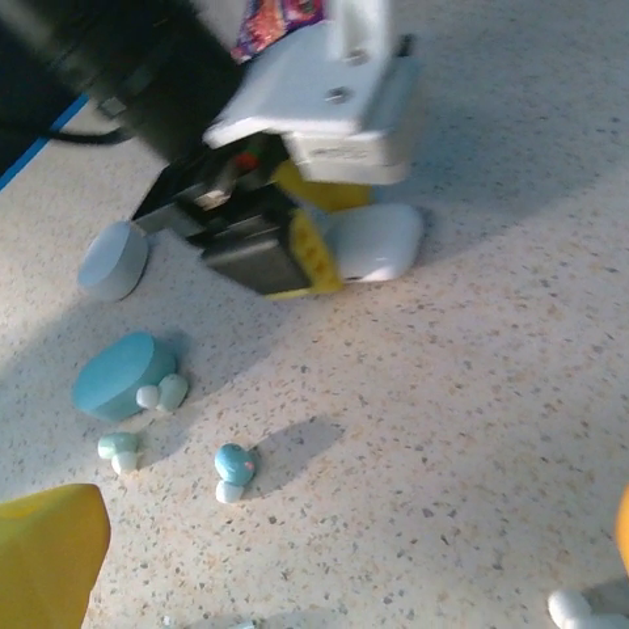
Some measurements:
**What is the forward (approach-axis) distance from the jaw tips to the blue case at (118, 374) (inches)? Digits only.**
6.8

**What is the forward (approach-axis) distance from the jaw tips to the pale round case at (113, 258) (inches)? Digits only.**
10.4

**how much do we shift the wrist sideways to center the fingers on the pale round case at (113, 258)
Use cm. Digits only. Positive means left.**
16.7

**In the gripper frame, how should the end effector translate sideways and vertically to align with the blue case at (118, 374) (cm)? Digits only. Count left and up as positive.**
13.2, -8.0

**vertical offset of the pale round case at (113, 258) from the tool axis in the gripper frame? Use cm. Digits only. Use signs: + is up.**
-4.5

